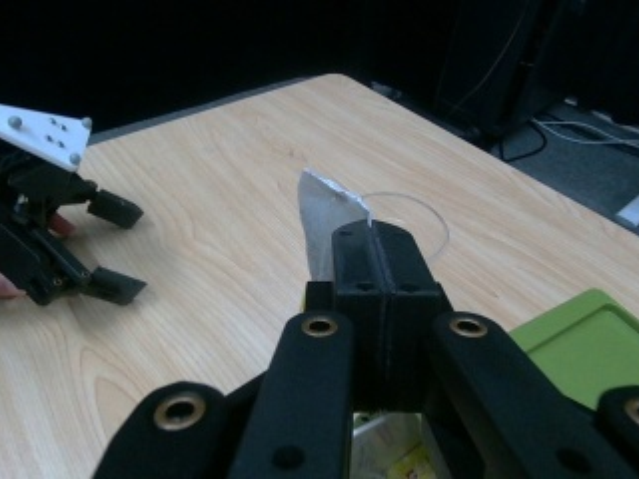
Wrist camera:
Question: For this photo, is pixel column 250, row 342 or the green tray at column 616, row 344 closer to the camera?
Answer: The green tray at column 616, row 344.

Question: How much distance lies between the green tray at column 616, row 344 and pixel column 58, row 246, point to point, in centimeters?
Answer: Approximately 32.5 cm.

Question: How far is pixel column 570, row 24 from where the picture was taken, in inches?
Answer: Approximately 59.5 in.

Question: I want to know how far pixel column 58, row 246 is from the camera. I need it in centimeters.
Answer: Approximately 29.2 cm.

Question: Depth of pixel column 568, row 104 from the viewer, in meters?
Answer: Approximately 2.047 m.

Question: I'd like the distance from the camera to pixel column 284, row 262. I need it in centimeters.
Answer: Approximately 37.8 cm.

